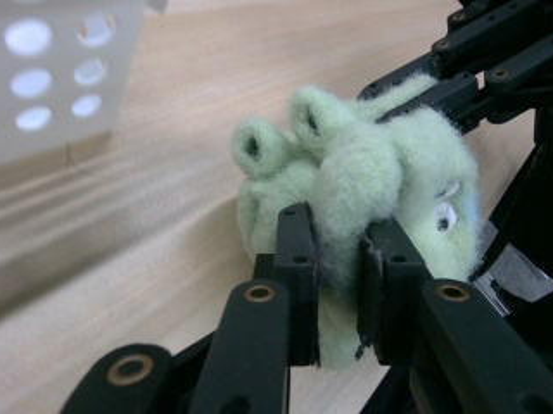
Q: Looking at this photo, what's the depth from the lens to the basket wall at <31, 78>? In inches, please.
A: 4
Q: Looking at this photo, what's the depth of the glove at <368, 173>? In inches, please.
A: 3
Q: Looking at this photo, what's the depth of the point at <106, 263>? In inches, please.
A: 5
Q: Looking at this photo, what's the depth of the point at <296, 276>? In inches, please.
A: 3
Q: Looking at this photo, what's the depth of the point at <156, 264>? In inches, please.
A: 5
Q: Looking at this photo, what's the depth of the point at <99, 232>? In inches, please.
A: 5
